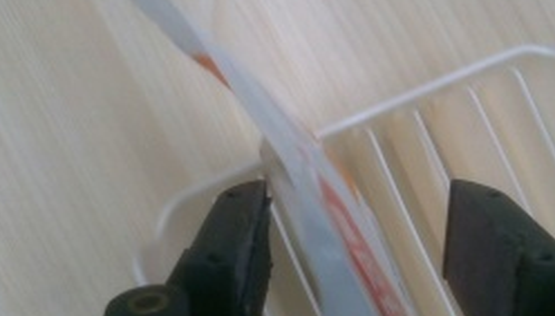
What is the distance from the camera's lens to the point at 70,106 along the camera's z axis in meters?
0.292

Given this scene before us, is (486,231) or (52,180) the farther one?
(52,180)

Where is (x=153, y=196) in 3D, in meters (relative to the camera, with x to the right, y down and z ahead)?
(-0.071, 0.022, 0.285)

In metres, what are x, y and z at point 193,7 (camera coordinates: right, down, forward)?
(-0.049, -0.089, 0.300)

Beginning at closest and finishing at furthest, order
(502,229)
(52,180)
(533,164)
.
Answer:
(502,229)
(533,164)
(52,180)

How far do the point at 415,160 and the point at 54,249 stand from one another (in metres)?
0.212

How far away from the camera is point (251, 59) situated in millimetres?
296

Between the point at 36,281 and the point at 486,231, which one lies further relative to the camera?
the point at 36,281

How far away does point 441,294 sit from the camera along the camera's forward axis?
0.874 ft

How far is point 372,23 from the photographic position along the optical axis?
0.984ft

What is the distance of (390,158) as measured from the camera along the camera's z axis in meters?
0.283

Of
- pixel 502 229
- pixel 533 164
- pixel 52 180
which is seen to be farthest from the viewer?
pixel 52 180

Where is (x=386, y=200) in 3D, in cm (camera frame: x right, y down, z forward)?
(6.3, 2.5, 27.9)

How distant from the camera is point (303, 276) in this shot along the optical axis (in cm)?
27.6

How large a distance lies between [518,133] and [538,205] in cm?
4.2

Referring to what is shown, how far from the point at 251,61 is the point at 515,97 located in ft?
0.502

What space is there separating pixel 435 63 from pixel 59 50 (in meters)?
0.224

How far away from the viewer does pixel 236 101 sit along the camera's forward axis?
29.3 centimetres

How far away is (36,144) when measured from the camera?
0.949 feet

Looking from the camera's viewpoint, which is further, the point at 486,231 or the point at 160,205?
the point at 160,205

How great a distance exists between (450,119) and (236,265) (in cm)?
23.6

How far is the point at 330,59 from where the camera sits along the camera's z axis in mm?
297

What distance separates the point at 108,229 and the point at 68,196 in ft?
0.098
